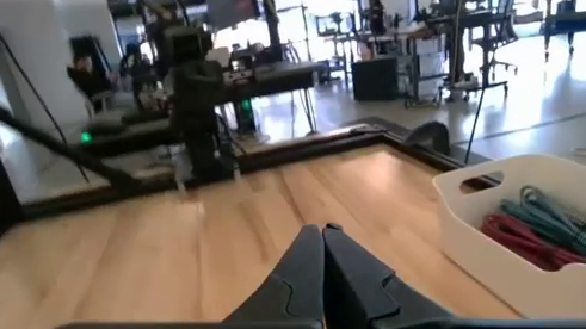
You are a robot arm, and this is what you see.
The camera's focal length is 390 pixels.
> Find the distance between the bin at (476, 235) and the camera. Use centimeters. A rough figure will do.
34 centimeters
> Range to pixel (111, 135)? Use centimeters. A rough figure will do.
102 centimeters
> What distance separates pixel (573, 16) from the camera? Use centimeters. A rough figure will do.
464 centimeters
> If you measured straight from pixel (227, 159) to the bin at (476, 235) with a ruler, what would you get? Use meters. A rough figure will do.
0.51 meters
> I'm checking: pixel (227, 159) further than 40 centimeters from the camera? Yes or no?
yes
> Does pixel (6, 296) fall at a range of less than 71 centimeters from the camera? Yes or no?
yes
